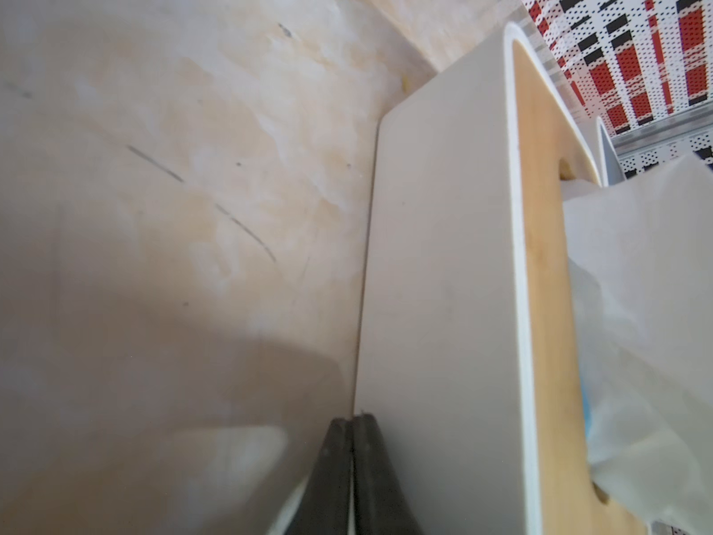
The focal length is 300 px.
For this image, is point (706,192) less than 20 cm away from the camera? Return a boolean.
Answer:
true
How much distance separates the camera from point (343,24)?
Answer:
13.6 cm
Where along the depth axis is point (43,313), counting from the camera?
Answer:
6.1 cm
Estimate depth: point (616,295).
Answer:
10.0 cm
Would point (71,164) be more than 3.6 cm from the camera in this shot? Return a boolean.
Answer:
true
